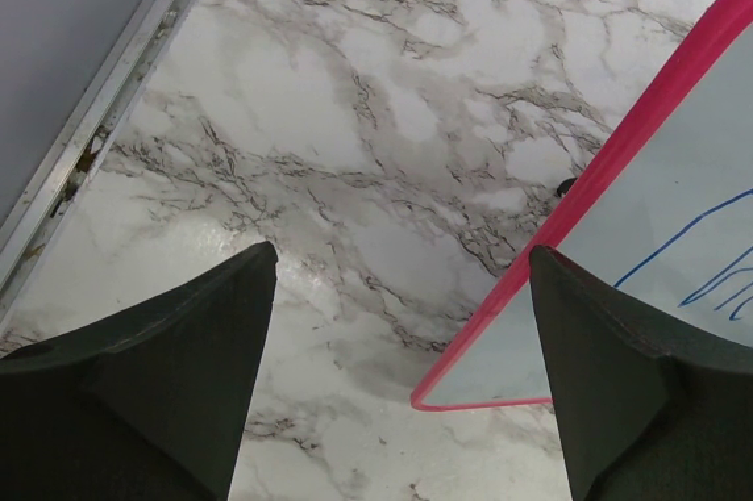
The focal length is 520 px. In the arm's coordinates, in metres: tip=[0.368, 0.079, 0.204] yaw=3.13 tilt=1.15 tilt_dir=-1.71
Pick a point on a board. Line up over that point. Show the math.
Board: pixel (706, 208)
Spot straight below the gripper: (330, 295)
Error right in the picture ≈ 0.080 m
Error up in the picture ≈ 0.012 m
Picture right, in the arm's axes = (cos(yaw), sin(yaw)) = (cos(3.13), sin(3.13)) = (-1.000, 0.012)
Picture up, in the arm's axes = (-sin(yaw), cos(yaw)) = (-0.012, -1.000)
Move = error right × picture right + error up × picture up = 0.080 × (-1.000, 0.012) + 0.012 × (-0.012, -1.000) = (-0.080, -0.011) m
New position = tip + move = (0.368, 0.079) + (-0.080, -0.011) = (0.288, 0.068) m
Distance to move = √((-0.080)² + (-0.011)²) = 0.081 m
Lined up before moving (within 0.02 m)? 0.081 ≥ 0.02, so no
